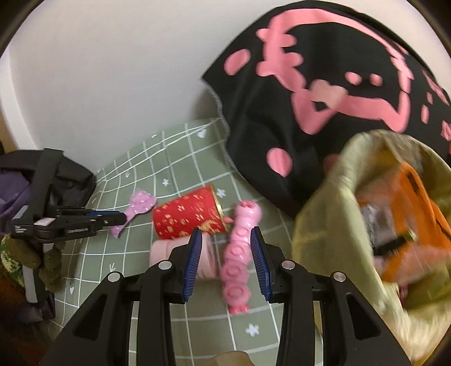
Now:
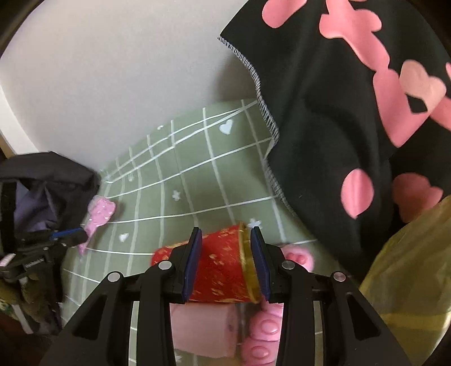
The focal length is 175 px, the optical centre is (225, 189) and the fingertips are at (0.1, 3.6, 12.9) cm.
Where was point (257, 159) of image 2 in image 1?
[221, 151]
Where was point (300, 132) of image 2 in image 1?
[243, 131]
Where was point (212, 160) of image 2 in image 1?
[192, 154]
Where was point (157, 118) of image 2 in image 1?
[150, 129]
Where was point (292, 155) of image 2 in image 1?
[239, 143]
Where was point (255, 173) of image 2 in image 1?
[220, 159]
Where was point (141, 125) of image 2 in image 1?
[136, 134]
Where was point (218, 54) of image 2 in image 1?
[197, 88]
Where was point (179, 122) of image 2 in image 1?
[168, 132]
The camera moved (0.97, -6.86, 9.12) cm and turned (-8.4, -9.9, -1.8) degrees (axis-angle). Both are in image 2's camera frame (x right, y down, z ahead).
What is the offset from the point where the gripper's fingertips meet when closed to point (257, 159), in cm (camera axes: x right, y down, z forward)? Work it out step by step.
Match in image 1: (221, 151)
Lens distortion: small
Without the rotation = (221, 151) rotated by (8.4, 9.9, 1.8) degrees = (254, 123)
Disparity in y = 123 − 159 = -36 px
Pixels from centre = 123 − 189 = -66 px
Depth = (focal length × move down − pixels from centre × move ahead) ÷ disparity = (175 × (-6.86) − (-66) × 9.12) ÷ (-36) = (-1200.5 − (-601.92)) ÷ (-36) = -598.58 ÷ (-36) = 16.6 cm
Right of the camera = (x − centre x) × depth ÷ focal length = (257 − 225) × 16.6 ÷ 175 = 3.0 cm
Down from the camera = (y − centre y) × depth ÷ focal length = (159 − 189) × 16.6 ÷ 175 = -2.8 cm
Offset = (right, down, depth) − fingertips = (3.0, -2.8, 16.6) − (0.1, 3.6, 12.9) = (2.9, -6.4, 3.7) cm
Would closing now pinch that exact spot? no
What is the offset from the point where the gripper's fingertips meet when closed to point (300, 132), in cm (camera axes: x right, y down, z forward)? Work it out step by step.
Match in image 1: (243, 131)
Lens distortion: significant, but it mostly cancels in the depth
Without the rotation = (243, 131) rotated by (8.4, 9.9, 1.8) degrees = (279, 99)
Disparity in y = 99 − 132 = -33 px
Pixels from centre = 99 − 189 = -90 px
Depth = (focal length × move down − pixels from centre × move ahead) ÷ disparity = (175 × (-6.86) − (-90) × 9.12) ÷ (-33) = (-1200.5 − (-820.8)) ÷ (-33) = -379.7 ÷ (-33) = 11.5 cm
Right of the camera ≈ 5.5 cm
Down from the camera ≈ -4.2 cm
Offset = (right, down, depth) − fingertips = (5.5, -4.2, 11.5) − (0.1, 3.6, 12.9) = (5.4, -7.8, -1.4) cm
Would closing now pinch that exact spot? no
